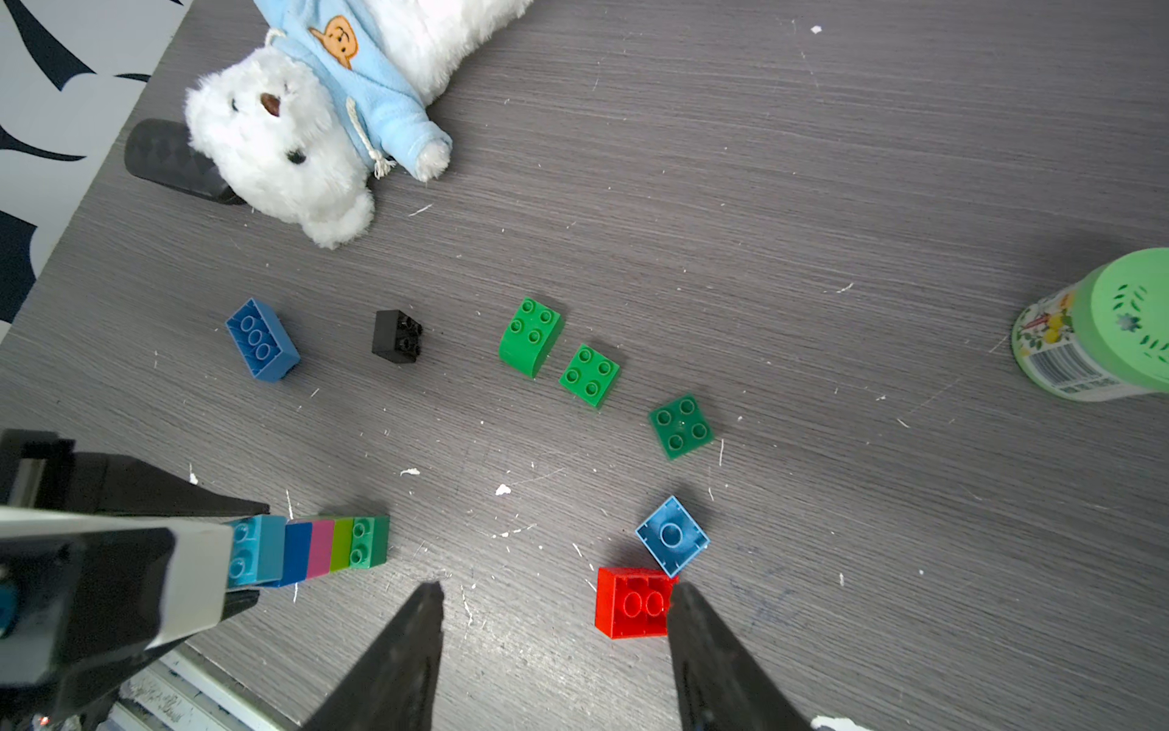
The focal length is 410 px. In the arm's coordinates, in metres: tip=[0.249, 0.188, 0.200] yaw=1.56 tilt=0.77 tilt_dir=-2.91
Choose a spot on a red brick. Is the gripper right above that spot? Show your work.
Red brick: pixel (626, 602)
Going straight down, the gripper lands at: (631, 534)
Gap right in the picture ≈ -0.001 m
Gap up in the picture ≈ -0.033 m
Picture right, in the arm's axes = (cos(yaw), sin(yaw)) = (cos(1.56), sin(1.56)) = (0.011, 1.000)
Picture up, in the arm's axes = (-sin(yaw), cos(yaw)) = (-1.000, 0.011)
Move = gap right · picture right + gap up · picture up = -0.001 · (0.011, 1.000) + (-0.033) · (-1.000, 0.011) = (0.033, -0.001) m
Goal = tip + move = (0.249, 0.188) + (0.033, -0.001) = (0.282, 0.187) m
Distance to move = √(0.033² + (-0.001)²) = 0.033 m
Lined up (within 0.02 m)? 0.033 ≥ 0.02, so no
